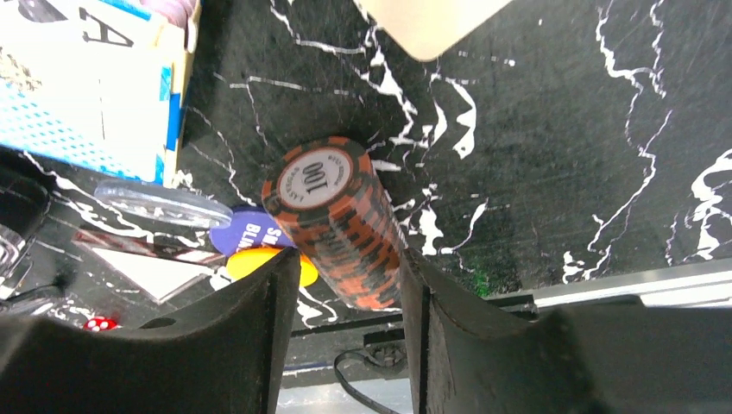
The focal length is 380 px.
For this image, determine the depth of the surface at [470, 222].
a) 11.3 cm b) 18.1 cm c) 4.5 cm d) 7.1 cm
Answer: b
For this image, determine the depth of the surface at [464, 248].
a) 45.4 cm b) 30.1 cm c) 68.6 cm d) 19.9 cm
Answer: d
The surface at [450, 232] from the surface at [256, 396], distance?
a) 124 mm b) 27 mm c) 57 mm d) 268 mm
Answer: a
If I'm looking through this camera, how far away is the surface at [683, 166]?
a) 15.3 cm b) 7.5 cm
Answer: a
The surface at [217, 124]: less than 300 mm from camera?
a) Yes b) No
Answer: a
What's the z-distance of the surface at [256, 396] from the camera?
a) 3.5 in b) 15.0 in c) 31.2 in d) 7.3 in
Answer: a
